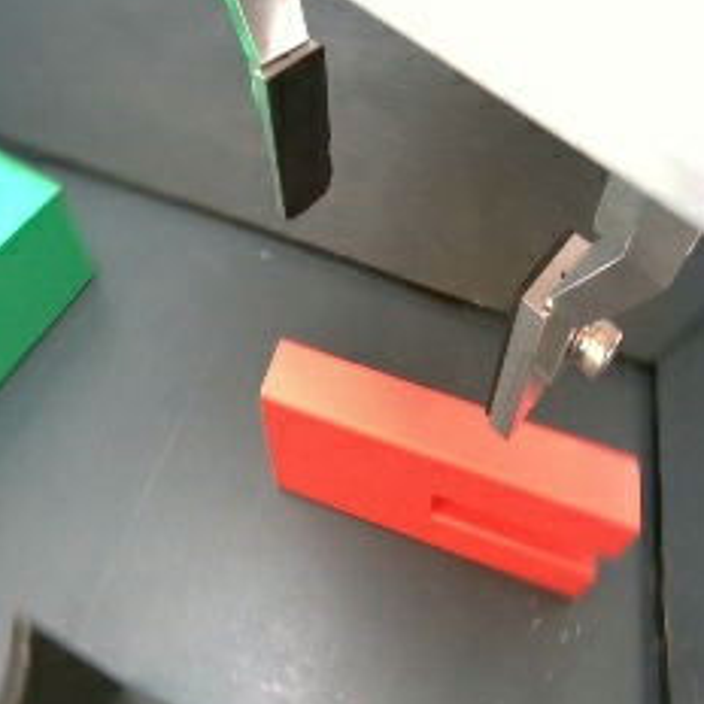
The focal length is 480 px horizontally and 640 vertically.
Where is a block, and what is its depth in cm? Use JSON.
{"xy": [541, 508], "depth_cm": 18.1}
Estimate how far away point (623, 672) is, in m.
0.21
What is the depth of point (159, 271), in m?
0.30
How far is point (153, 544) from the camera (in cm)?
22.6
